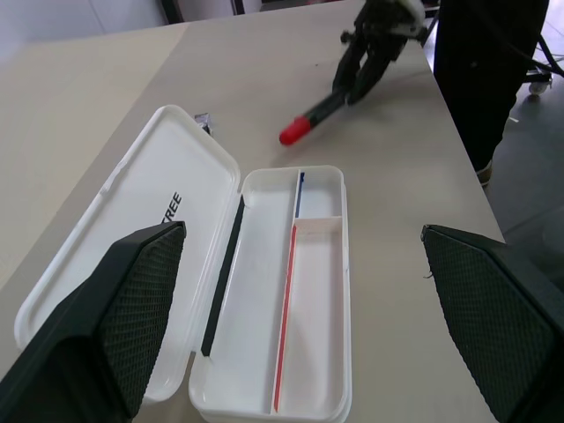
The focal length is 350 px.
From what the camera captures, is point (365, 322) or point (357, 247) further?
point (357, 247)

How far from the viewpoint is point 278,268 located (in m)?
0.251

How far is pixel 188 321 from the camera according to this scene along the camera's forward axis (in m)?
0.212

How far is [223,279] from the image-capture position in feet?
0.799

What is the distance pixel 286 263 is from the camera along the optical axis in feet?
0.829

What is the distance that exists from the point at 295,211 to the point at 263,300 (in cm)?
7.6

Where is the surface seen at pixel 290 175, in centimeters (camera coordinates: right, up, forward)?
(0.9, 3.2, 31.4)

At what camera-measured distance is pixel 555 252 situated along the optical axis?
35.1 centimetres

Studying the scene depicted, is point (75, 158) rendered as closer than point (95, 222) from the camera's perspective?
No

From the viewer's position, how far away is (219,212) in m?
0.276

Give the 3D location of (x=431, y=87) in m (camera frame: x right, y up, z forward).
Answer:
(0.174, 0.143, 0.398)

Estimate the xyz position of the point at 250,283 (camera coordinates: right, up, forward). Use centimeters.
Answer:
(-2.1, -5.0, 24.5)

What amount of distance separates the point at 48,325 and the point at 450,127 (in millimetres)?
365

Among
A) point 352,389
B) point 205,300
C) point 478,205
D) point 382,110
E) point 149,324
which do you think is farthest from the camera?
point 382,110

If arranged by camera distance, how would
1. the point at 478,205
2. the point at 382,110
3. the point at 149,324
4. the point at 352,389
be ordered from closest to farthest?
the point at 149,324 < the point at 352,389 < the point at 478,205 < the point at 382,110

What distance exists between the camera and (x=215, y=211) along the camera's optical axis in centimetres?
27.3

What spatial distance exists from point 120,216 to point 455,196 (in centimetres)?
24.7

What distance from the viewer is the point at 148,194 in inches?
8.93

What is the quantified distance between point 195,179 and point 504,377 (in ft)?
0.774

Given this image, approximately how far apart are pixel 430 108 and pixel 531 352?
1.162 feet

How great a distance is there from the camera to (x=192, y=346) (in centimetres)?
20.2

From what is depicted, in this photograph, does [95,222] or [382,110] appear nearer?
[95,222]

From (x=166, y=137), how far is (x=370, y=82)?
0.707ft
